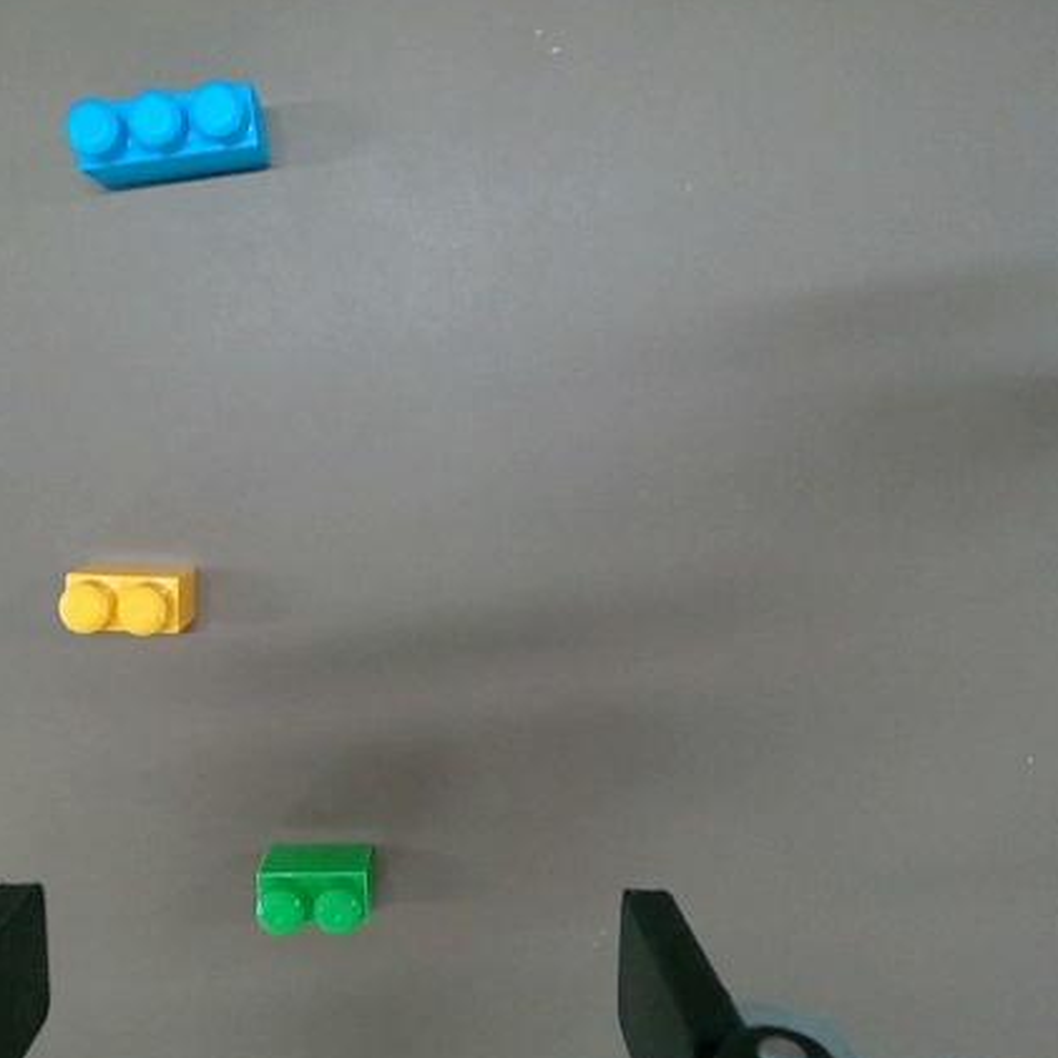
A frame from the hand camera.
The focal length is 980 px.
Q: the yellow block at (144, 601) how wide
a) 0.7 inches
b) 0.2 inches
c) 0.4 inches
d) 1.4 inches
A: d
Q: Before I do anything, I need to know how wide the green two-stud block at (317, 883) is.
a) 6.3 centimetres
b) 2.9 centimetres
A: a
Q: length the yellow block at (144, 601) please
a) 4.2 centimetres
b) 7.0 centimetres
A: b
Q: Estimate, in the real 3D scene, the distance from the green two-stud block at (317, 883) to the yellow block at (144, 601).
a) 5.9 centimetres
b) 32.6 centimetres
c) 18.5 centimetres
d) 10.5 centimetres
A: c
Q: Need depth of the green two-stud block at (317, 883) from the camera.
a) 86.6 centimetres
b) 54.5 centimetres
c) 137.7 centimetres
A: b
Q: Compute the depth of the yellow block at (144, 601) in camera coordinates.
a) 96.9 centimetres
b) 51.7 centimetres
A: b
